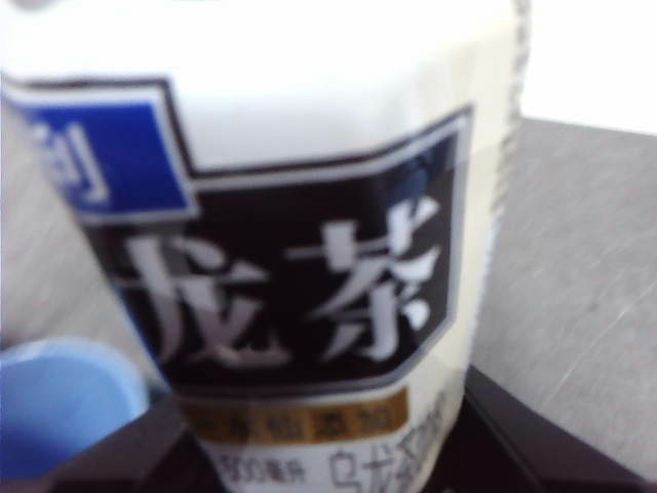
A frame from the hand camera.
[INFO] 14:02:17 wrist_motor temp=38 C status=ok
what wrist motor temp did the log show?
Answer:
38 C
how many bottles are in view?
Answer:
There is one bottle.
What's the depth to the spot at column 309, row 414? (in m) Return JSON.
Answer:
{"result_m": 0.068}
How much farther from the camera is the spot at column 117, row 368 than the spot at column 441, row 203? (in m) Return JSON.
Answer:
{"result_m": 0.116}
Measure how far the label at column 308, row 256 and the spot at column 309, row 414 are from each other. (in m) Return JSON.
Answer:
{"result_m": 0.026}
What's the camera depth reading for the label at column 308, row 256? (in m) Return JSON.
Answer:
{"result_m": 0.057}
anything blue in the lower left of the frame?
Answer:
Yes, a blue rounded object.
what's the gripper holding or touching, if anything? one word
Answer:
Bottle
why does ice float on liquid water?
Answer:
Ice is less dense than liquid water because water expands as it freezes.
